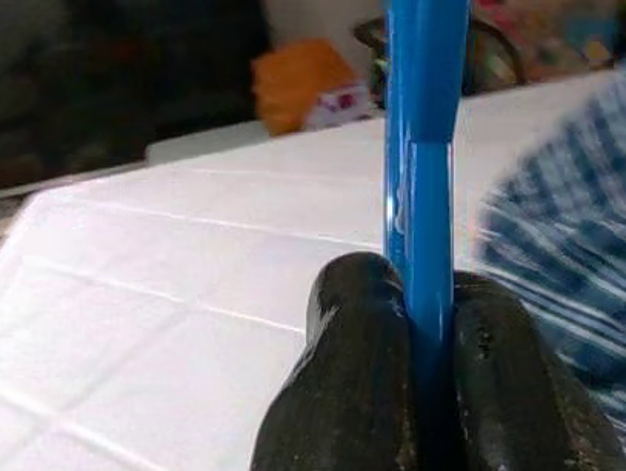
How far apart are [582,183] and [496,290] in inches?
10.65

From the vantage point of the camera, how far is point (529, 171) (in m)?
0.345

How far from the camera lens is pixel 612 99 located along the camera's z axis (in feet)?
1.044

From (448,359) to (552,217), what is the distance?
0.264m

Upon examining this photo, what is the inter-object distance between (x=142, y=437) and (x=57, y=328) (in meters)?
0.164

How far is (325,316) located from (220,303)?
354mm

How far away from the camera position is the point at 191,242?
1.781ft

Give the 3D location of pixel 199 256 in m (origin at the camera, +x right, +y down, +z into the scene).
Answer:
(-0.089, 0.017, 0.509)

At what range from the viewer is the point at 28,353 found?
1.360 feet

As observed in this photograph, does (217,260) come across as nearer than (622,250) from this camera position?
No

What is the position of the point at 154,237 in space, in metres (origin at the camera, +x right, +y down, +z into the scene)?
(-0.139, 0.003, 0.572)

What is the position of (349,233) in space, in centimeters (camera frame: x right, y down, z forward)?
(3.0, -0.1, 49.8)

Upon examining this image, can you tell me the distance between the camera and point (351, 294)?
0.256 feet

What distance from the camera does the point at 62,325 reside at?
44.1cm

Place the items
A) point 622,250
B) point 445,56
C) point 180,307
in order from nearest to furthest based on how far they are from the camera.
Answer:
point 445,56 → point 622,250 → point 180,307

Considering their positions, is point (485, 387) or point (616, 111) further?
point (616, 111)

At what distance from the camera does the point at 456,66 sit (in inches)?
3.23

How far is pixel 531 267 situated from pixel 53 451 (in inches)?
9.62

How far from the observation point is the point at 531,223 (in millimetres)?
284

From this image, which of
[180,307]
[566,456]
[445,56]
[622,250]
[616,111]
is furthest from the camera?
[180,307]

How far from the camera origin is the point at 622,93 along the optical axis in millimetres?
316

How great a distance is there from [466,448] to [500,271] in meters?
0.228

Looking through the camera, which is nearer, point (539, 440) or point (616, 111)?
point (539, 440)
